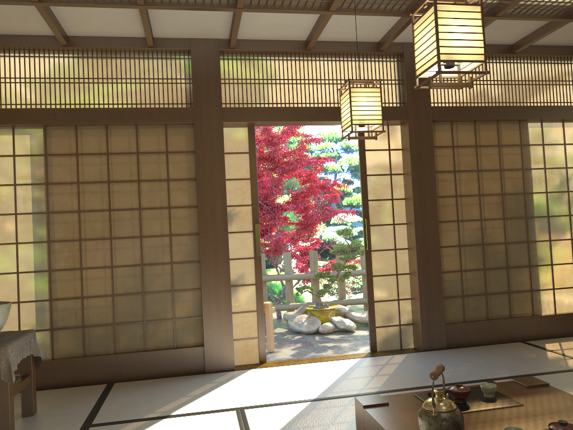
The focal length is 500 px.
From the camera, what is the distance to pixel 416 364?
168 inches

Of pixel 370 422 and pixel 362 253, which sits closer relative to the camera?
pixel 370 422

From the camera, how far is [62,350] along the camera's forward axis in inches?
167

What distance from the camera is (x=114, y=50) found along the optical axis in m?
4.41

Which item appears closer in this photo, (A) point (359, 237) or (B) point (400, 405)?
(B) point (400, 405)

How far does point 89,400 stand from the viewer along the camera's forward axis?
12.4 feet

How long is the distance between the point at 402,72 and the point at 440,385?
293 cm

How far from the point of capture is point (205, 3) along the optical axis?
3.71 m

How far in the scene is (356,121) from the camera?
3203 millimetres

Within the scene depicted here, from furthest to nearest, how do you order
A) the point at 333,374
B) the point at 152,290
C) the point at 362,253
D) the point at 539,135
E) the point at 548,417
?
the point at 362,253, the point at 539,135, the point at 152,290, the point at 333,374, the point at 548,417

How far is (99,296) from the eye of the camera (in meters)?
4.32

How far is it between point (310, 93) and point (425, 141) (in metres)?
1.21

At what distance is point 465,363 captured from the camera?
4.24 m

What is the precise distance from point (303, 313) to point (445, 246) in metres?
2.61

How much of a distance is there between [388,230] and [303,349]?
1.68 m

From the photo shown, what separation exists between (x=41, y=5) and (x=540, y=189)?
4825 mm

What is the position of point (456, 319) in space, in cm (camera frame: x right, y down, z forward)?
(169, 104, 491)

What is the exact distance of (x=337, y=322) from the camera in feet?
20.8

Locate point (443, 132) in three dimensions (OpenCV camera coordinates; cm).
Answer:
(158, -83, 498)

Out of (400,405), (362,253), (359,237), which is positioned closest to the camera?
(400,405)

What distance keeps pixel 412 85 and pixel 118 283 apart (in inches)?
131

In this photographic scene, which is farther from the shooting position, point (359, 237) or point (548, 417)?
point (359, 237)

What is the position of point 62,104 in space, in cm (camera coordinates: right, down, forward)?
(-196, -97, 434)
